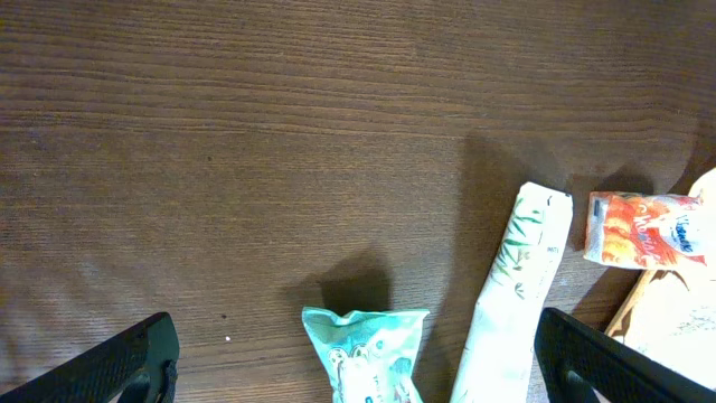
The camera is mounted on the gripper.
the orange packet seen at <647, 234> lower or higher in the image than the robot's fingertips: higher
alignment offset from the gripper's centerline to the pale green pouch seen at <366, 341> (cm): 0.5 to the right, then 10.7 down
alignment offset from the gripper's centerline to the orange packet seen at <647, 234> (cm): 20.6 to the right, then 6.2 down
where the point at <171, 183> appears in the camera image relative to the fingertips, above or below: above
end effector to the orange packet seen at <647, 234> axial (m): 0.150
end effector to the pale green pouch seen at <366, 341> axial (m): 0.096
